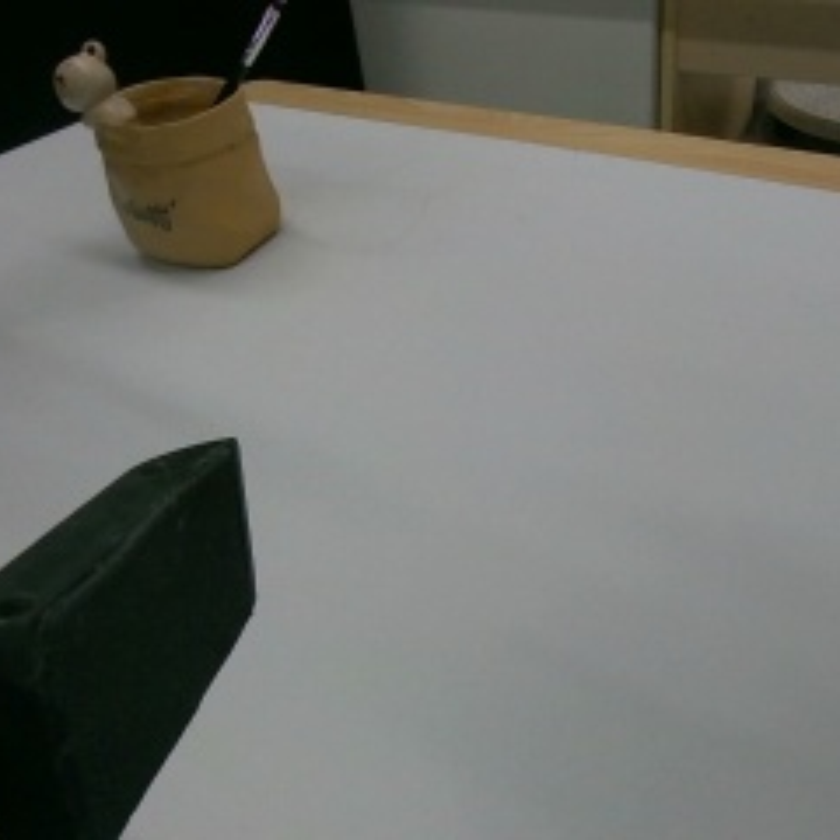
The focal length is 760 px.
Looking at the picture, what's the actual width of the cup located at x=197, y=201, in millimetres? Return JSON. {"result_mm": 77}
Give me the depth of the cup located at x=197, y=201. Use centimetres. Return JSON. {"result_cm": 37.4}
